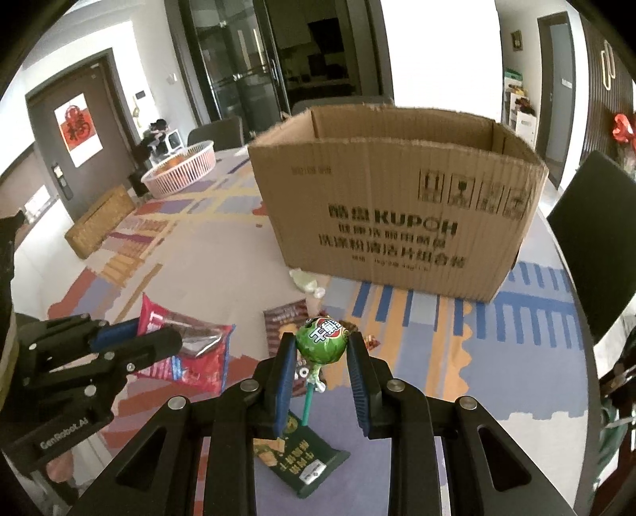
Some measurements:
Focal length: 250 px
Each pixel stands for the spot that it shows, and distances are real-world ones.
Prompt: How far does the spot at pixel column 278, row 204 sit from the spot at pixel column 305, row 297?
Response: roughly 98 millimeters

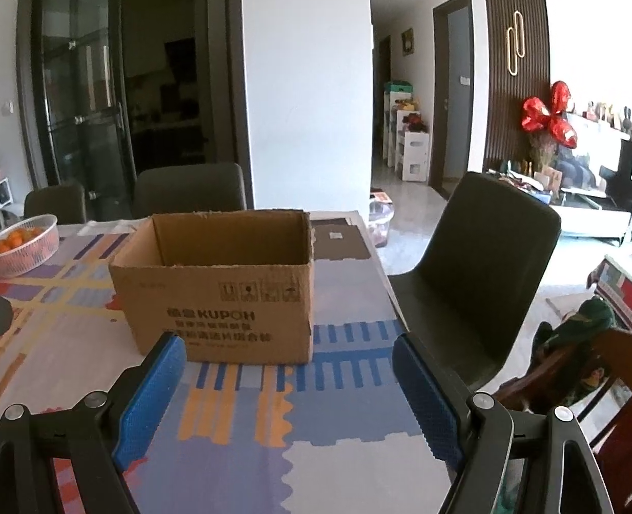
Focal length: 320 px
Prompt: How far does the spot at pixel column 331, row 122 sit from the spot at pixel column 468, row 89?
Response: roughly 2254 millimeters

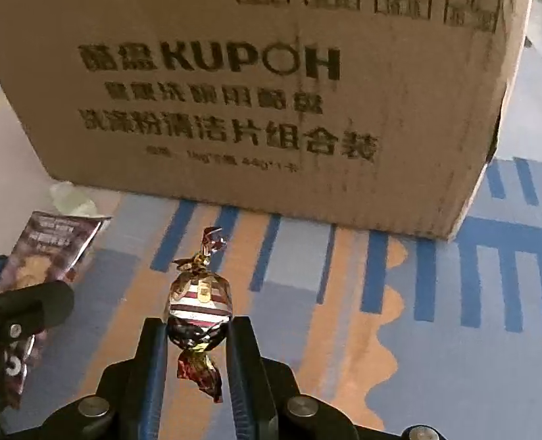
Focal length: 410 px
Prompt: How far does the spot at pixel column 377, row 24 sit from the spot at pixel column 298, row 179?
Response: roughly 79 millimeters

